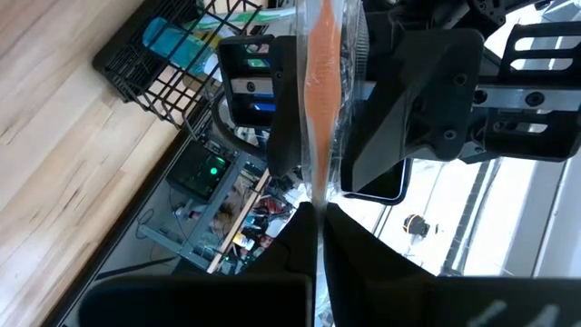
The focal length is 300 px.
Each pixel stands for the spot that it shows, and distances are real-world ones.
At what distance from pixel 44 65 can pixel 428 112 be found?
28.9 centimetres

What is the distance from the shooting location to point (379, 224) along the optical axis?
12.959 feet

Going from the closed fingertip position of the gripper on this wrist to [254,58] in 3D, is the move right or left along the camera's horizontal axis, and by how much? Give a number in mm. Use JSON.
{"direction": "left", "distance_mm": 31}

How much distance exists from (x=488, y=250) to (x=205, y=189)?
3093mm

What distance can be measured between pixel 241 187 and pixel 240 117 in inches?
125.51

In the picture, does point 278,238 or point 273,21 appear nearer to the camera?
point 278,238

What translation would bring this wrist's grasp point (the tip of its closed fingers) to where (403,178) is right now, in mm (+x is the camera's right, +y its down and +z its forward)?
(63, -9, 80)

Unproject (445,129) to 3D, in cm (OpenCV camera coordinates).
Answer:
(7.0, -1.6, 13.2)

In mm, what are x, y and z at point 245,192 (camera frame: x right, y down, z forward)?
(-491, 310, 3310)

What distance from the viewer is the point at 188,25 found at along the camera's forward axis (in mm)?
320

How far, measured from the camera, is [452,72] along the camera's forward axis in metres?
0.119

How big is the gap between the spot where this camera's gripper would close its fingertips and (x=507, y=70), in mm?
108

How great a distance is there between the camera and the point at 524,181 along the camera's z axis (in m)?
3.236

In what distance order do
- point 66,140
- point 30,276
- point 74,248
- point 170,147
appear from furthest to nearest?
point 170,147 → point 74,248 → point 30,276 → point 66,140

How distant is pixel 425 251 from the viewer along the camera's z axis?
11.714 ft

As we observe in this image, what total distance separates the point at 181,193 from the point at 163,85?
9.628ft

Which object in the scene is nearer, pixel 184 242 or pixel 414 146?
pixel 414 146

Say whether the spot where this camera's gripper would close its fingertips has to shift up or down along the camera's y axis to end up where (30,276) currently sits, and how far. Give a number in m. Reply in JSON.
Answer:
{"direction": "down", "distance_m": 0.120}

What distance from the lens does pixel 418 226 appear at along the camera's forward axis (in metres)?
3.719

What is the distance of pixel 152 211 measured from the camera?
120.15 inches

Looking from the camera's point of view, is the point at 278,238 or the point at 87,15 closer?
the point at 278,238

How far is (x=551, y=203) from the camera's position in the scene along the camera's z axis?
117.73 inches

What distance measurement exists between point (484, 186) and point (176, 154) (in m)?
3.892

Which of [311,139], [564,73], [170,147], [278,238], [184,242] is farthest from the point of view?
[184,242]

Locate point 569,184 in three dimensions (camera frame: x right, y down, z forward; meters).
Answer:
(2.822, 0.206, 2.937)

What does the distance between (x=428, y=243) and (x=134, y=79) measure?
391.1 centimetres

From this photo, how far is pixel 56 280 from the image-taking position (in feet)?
1.374
